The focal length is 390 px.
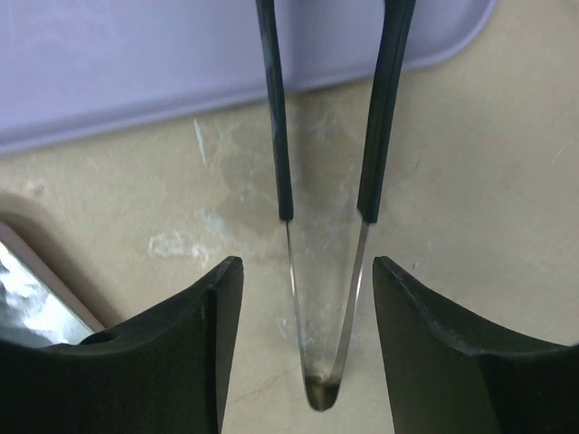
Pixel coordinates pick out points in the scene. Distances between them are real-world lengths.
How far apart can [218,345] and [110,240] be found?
4.13 inches

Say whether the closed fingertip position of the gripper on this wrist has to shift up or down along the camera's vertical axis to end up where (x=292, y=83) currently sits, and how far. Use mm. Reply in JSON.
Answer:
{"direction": "up", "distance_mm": 74}

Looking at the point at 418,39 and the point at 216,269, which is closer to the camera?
the point at 216,269

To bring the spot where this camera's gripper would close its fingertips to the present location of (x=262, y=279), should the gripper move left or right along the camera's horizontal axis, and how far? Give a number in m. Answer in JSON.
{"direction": "left", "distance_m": 0.020}

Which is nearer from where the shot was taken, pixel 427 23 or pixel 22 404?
pixel 22 404

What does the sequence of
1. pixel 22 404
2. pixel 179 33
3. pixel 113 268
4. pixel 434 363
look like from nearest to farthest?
1. pixel 22 404
2. pixel 434 363
3. pixel 179 33
4. pixel 113 268

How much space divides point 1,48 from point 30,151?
0.040 meters

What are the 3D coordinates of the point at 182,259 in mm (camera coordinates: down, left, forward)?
(20, 51, 193)

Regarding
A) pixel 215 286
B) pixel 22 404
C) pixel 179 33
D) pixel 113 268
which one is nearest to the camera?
pixel 22 404

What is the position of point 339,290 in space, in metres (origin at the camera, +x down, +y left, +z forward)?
(0.038, -0.026, 0.203)

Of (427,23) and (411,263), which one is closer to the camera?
(427,23)

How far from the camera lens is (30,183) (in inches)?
7.01

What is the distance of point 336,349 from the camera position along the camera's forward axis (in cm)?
21.3

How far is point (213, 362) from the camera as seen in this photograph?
104 millimetres

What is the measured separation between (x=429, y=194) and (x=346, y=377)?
0.367 feet

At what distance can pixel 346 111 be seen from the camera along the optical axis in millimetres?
177

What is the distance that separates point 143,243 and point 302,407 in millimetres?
128

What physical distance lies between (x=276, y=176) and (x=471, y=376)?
13.5 cm

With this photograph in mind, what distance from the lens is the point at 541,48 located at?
0.567 ft

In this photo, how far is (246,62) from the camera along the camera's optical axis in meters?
0.165

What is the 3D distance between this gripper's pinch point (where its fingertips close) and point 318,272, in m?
0.051

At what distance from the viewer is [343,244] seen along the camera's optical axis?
0.640 feet

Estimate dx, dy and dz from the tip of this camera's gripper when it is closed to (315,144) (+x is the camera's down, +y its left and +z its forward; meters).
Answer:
(-0.051, -0.005, 0.031)

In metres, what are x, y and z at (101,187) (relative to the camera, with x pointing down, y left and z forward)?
(-0.013, 0.084, 0.180)

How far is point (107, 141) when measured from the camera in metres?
0.175

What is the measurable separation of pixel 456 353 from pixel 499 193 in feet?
0.511

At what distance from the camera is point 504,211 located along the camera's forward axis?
0.639 feet
